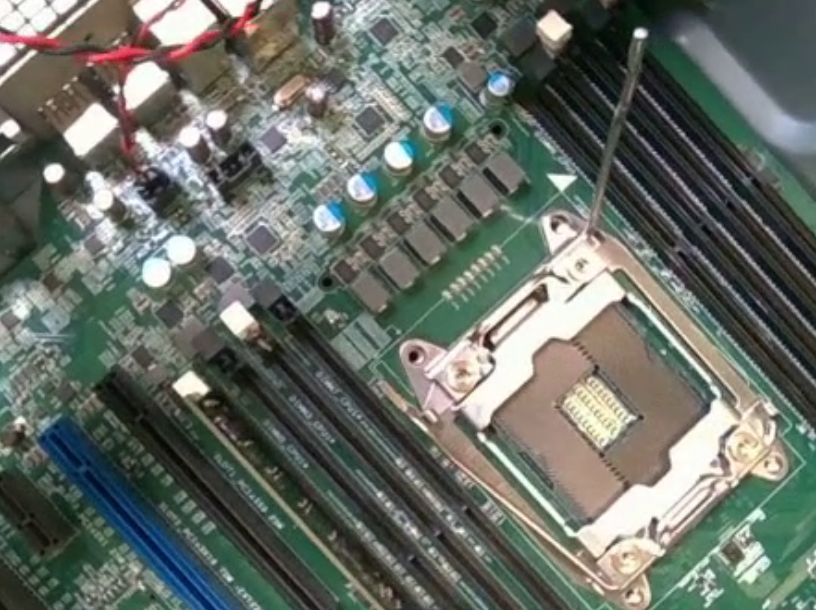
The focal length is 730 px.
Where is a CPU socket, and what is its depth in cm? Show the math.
Position in the image: (585, 403)
Edges: (496, 308), (697, 520)
Size in the image = sqrt((697 - 496)^2 + (520 - 308)^2) = 292 px
True size ≈ 8.4 cm
Distance = focal length * true size / size in the image = 730 * 8.4 / 292 = 21.0 cm
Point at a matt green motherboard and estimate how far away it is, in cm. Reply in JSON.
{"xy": [315, 376], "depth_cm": 20.8}
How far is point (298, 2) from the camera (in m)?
0.21
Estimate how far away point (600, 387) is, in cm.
21.1
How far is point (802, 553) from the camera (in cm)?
21.3
